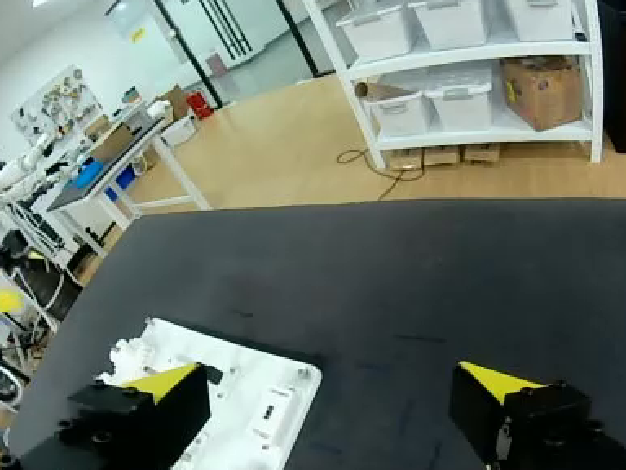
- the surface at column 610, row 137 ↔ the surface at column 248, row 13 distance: 123.5 inches.
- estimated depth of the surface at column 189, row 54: 127.3 inches.
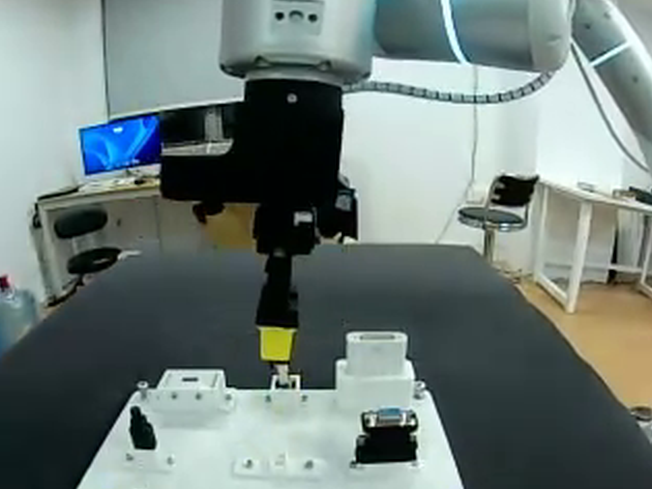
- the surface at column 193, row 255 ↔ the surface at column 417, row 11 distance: 25.5 inches.
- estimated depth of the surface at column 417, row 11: 10.3 inches.
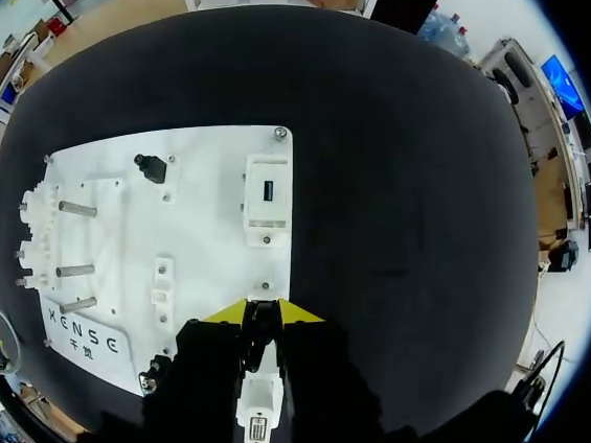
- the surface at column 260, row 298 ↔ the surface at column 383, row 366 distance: 5.3 inches.
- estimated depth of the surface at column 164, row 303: 5.3 inches.
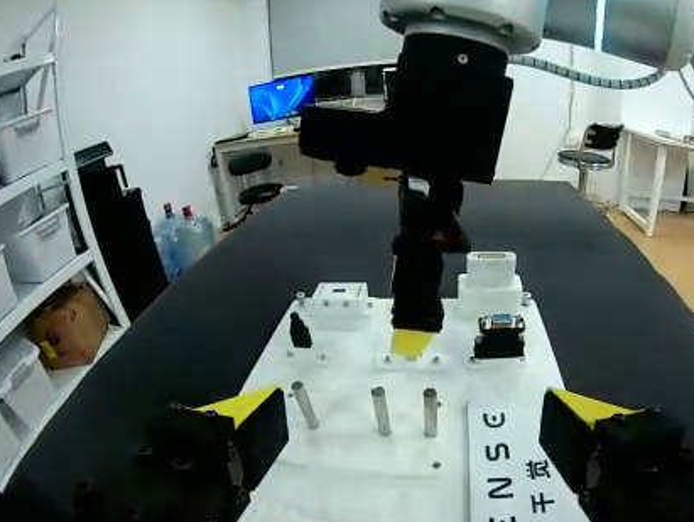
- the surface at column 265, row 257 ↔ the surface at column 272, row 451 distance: 17.4 inches.
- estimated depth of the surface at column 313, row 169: 121.4 inches.
